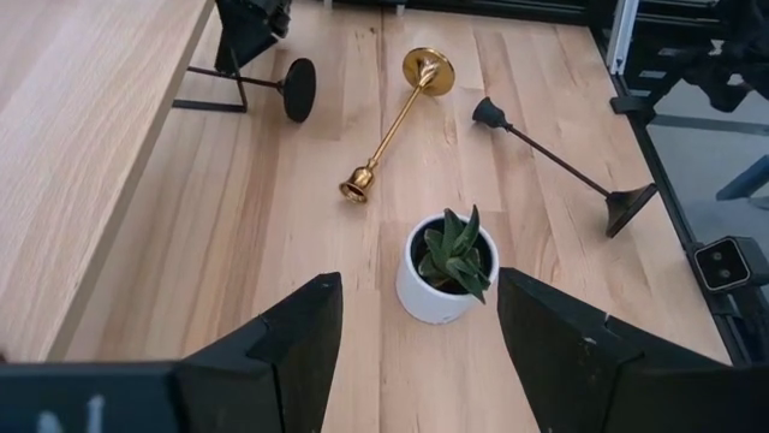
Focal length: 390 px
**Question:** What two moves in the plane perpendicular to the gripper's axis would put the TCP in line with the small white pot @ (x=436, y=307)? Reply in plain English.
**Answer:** It's 29 millimeters right and 118 millimeters down in the gripper's frame.

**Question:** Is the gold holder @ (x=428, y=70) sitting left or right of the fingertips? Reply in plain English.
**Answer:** From what I can see, right.

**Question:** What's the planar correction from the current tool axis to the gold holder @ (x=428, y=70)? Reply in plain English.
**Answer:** The alignment correction needed for the gold holder @ (x=428, y=70) in gripper coordinates is 36 millimeters right and 65 millimeters up.

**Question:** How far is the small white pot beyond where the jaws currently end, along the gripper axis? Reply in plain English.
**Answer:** Approx. 176 millimeters.

